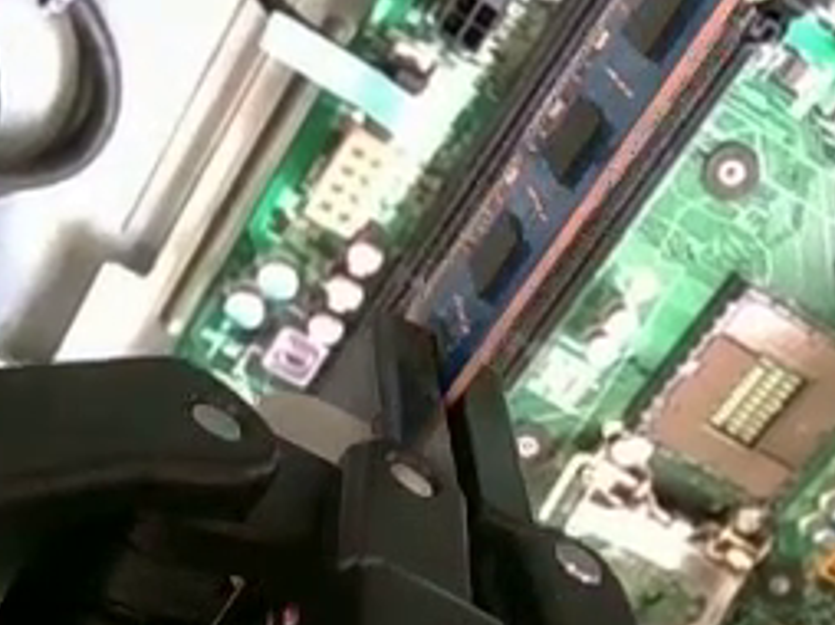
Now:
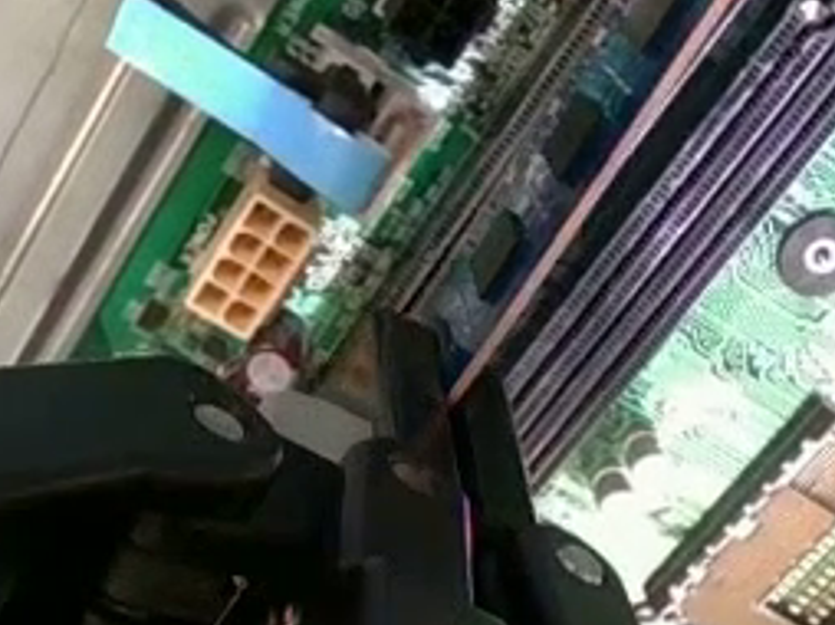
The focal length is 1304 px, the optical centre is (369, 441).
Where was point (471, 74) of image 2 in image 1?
[491, 57]
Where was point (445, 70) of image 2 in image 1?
[474, 56]
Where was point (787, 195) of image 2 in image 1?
[703, 132]
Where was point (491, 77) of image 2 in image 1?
[503, 59]
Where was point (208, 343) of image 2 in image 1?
[320, 244]
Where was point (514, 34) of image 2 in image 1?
[518, 31]
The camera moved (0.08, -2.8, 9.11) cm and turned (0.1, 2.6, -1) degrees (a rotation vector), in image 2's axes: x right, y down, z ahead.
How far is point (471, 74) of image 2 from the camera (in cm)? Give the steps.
Same point in image 1: (491, 57)
Lens distortion: small
With the camera's turn undone = (491, 57) rotated by (-0.1, -2.6, 1) degrees = (438, 62)
Disparity in x = 438 − 471 = -33 px
Pixels from centre = 438 − 369 = 69 px
Depth = (focal length × move right − pixels from centre × move ahead) ÷ disparity = (1304 × 0.08 − 69 × 9.11) ÷ (-33) = (104.32 − 628.59) ÷ (-33) = -524.27 ÷ (-33) = 15.9 cm
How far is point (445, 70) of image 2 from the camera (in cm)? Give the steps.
Same point in image 1: (474, 56)
Lens distortion: small
With the camera's turn undone = (474, 56) rotated by (-0.1, -2.6, 1) degrees = (421, 61)
Disparity in x = 421 − 445 = -24 px
Pixels from centre = 421 − 369 = 52 px
Depth = (focal length × move right − pixels from centre × move ahead) ÷ disparity = (1304 × 0.08 − 52 × 9.11) ÷ (-24) = (104.32 − 473.72) ÷ (-24) = -369.4 ÷ (-24) = 15.4 cm
